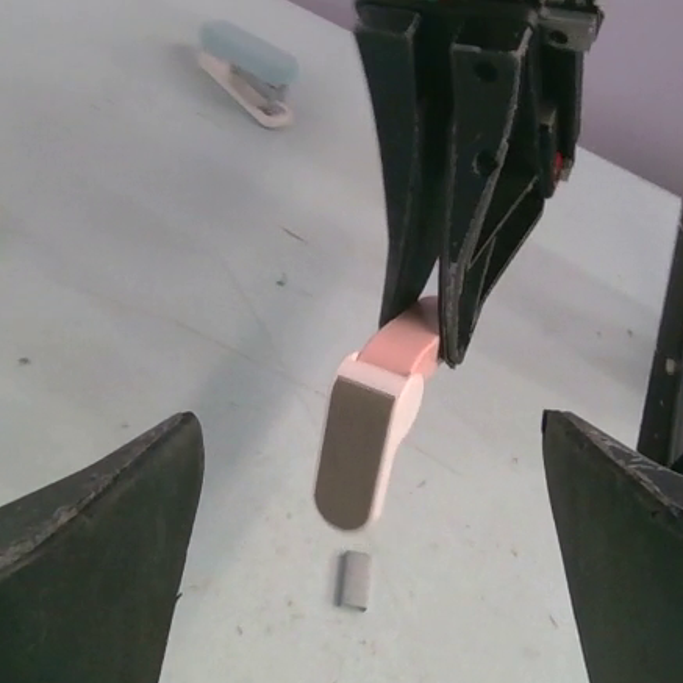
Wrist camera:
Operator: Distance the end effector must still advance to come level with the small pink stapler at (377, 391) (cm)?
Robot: approx. 5.3 cm
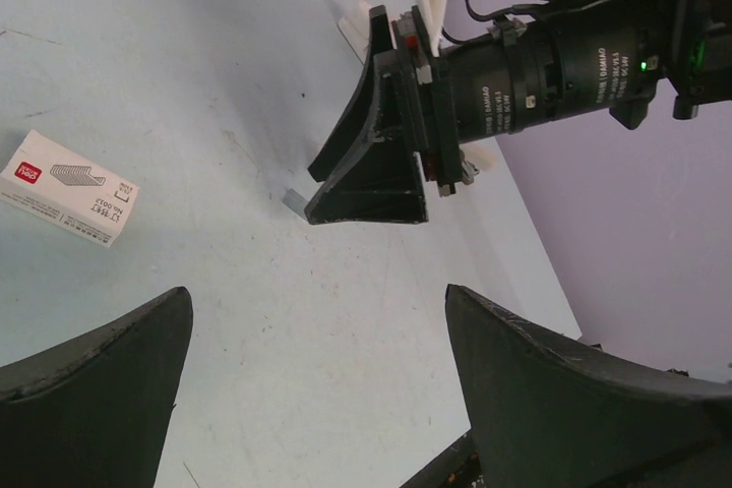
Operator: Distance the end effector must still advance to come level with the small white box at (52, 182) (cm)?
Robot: approx. 6.7 cm
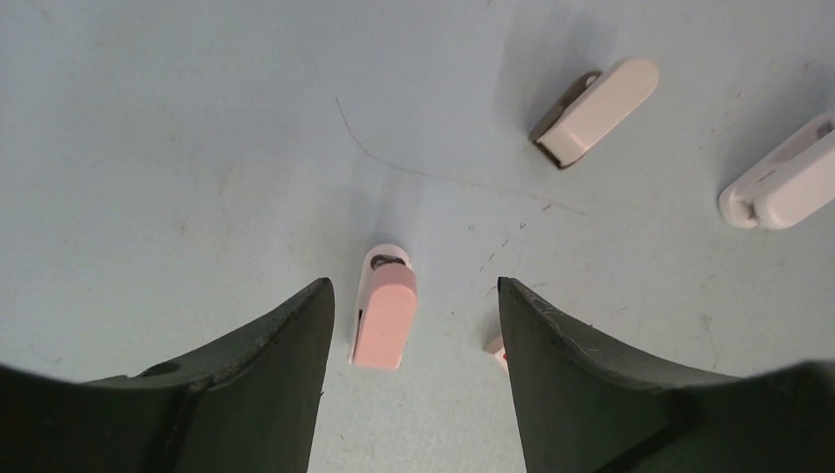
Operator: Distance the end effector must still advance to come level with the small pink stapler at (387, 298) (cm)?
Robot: approx. 1.9 cm
